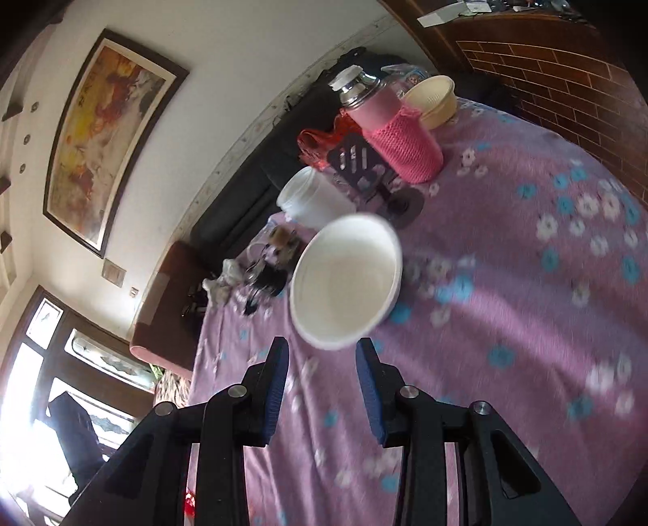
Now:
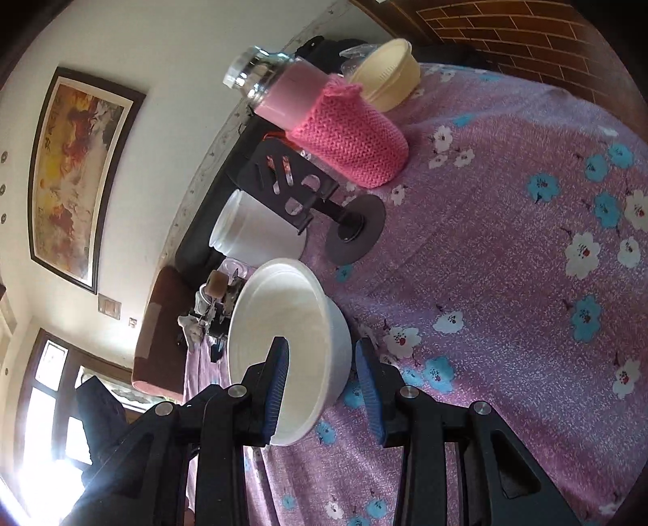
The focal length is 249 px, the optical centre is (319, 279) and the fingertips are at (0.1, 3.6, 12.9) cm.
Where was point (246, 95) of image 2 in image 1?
[344, 100]
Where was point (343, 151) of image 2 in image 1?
[402, 153]
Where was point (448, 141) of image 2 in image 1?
[471, 159]
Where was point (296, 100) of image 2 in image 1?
[380, 112]
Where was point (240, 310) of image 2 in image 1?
[311, 253]
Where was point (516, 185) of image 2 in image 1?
[511, 189]
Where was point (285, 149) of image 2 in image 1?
[363, 143]
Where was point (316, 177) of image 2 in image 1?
[382, 166]
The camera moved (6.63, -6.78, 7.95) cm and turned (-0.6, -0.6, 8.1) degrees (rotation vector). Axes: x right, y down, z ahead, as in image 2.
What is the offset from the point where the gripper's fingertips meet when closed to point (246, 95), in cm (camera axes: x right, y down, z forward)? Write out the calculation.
Match in image 1: (344, 100)
Lens distortion: too large to triangulate
Depth ≈ 16.7 cm
Right of the camera ≈ -6.4 cm
Down from the camera ≈ -16.1 cm
From the fingertips = (right, down, depth) - fingertips = (-6.4, -16.1, 16.7) - (0.1, 3.6, 12.9) = (-6.5, -19.7, 3.8) cm
If I closed now, would that point be between the fingertips? no
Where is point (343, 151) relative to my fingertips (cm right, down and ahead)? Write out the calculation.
Match in image 1: (402, 153)
Lens distortion: too large to triangulate
Depth ≈ 20.1 cm
Right of the camera ≈ 2.1 cm
Down from the camera ≈ -11.4 cm
From the fingertips = (right, down, depth) - fingertips = (2.1, -11.4, 20.1) - (0.1, 3.6, 12.9) = (2.0, -15.0, 7.2) cm
If I closed now, would that point be between the fingertips? no
